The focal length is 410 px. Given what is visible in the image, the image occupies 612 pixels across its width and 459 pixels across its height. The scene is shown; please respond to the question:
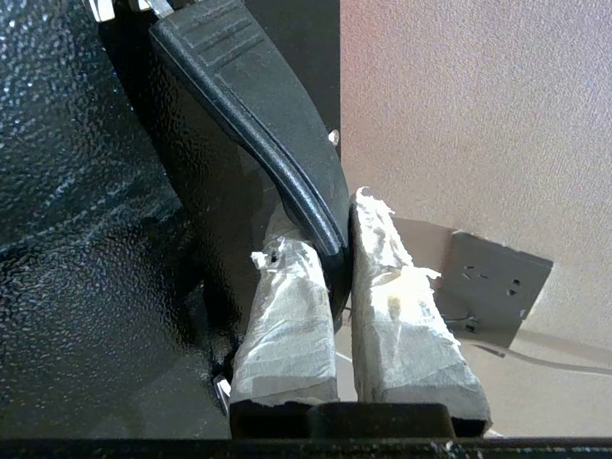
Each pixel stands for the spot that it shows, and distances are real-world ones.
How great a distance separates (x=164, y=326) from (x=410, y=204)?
0.334 metres

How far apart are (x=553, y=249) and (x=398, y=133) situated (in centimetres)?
17.5

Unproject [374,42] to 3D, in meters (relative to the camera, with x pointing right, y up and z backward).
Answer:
(0.055, 0.152, -0.331)

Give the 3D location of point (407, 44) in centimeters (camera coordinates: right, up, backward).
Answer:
(8.0, 14.5, -32.0)

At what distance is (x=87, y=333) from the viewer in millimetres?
112

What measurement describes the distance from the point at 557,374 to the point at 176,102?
1.690 ft

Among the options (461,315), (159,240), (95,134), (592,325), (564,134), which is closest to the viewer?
(95,134)

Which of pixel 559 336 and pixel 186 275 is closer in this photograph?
pixel 186 275

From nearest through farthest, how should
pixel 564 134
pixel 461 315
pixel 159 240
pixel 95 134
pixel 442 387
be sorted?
1. pixel 442 387
2. pixel 95 134
3. pixel 159 240
4. pixel 564 134
5. pixel 461 315

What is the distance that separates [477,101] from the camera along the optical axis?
0.322 metres

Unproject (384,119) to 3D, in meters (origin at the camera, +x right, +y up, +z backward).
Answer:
(0.072, 0.100, -0.374)

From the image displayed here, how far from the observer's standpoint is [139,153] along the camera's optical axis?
0.364 feet

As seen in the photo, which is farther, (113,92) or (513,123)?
(513,123)

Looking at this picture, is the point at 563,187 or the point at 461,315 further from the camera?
the point at 461,315

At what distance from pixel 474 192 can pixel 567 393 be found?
0.937ft

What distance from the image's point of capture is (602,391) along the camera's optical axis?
44.0 cm

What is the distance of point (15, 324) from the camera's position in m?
0.096

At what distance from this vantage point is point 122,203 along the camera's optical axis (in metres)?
0.111

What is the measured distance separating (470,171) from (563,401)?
1.074 feet

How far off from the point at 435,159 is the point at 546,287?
168mm

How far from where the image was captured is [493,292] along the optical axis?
43.9cm

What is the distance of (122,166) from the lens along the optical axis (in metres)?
0.108

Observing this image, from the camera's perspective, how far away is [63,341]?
107 millimetres
